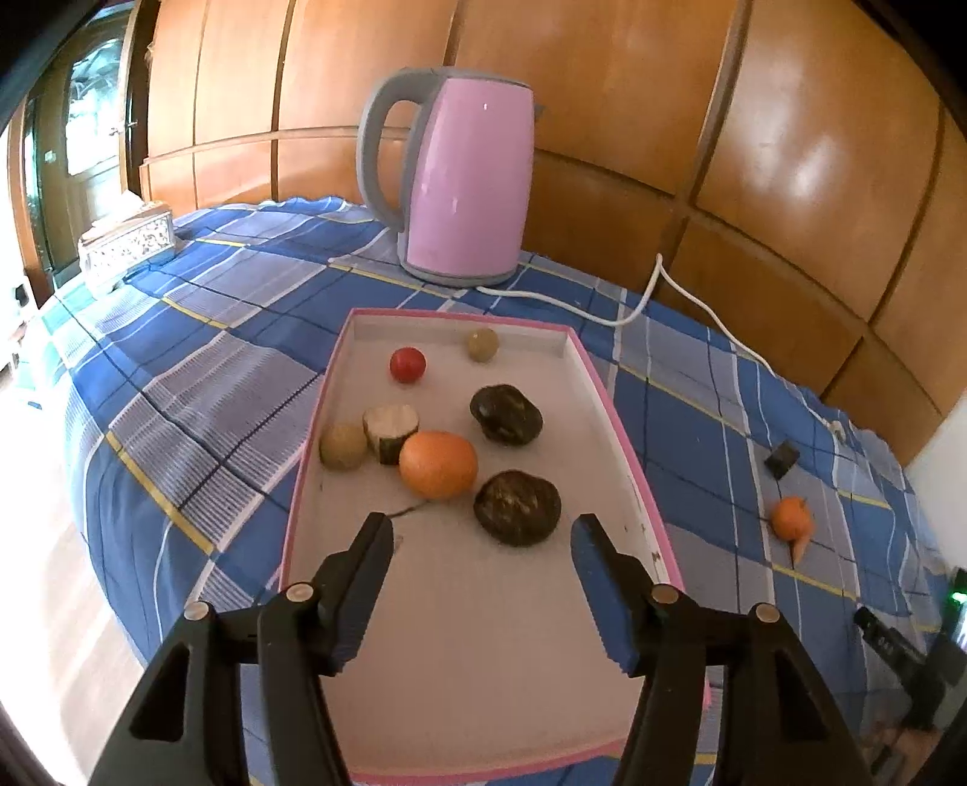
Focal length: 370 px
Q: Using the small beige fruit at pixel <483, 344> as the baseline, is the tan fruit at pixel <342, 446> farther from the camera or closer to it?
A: Closer.
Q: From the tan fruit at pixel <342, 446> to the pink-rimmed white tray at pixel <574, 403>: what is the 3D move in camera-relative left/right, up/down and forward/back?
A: 14.9 centimetres right, 2.8 centimetres up, 8.5 centimetres forward.
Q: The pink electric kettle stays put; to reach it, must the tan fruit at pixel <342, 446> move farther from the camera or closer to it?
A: Farther.
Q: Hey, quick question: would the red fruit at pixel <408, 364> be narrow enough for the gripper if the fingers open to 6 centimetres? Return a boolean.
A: True
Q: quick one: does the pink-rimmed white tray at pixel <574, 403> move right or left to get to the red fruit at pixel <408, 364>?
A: Left.
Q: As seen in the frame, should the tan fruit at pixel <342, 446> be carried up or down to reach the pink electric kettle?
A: Up.
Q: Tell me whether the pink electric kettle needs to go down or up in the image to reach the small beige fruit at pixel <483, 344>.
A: Down.
